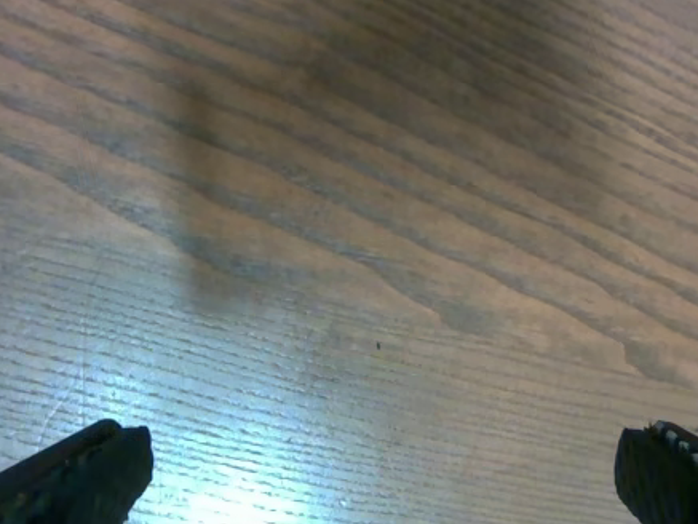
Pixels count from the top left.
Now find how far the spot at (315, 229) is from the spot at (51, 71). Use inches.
About 3.6 in.
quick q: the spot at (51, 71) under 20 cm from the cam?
Yep.
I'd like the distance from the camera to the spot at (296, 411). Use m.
About 0.183 m.
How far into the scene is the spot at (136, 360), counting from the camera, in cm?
About 17.3 cm.
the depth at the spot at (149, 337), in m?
About 0.172 m.
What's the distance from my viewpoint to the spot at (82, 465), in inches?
About 3.2 in.
